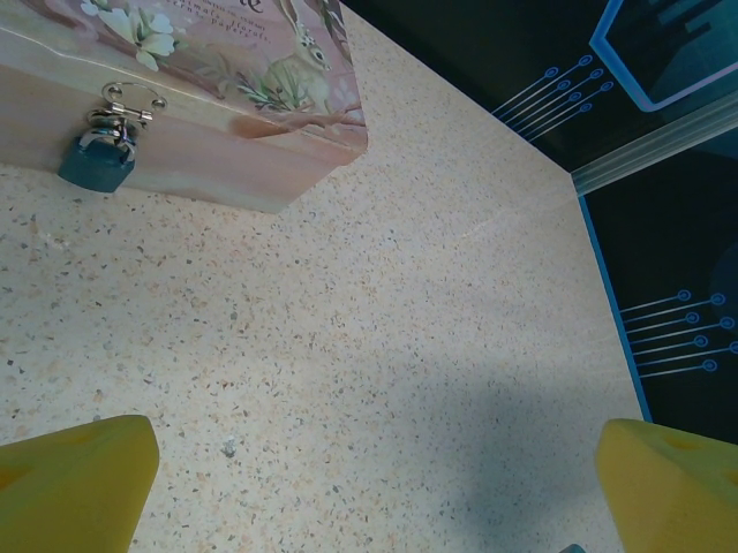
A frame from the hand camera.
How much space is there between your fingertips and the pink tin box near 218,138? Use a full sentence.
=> Measured from the fingertips, the pink tin box near 218,138 is 6.6 inches away.
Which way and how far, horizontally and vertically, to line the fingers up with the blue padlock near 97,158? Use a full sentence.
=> Lining the jaws up with the blue padlock near 97,158 requires a translation of 4.8 inches left and 1.2 inches up.
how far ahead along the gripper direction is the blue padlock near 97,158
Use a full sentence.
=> Projected onto the approach axis, the distance from the fingertips to the blue padlock near 97,158 comes to 4.9 inches.
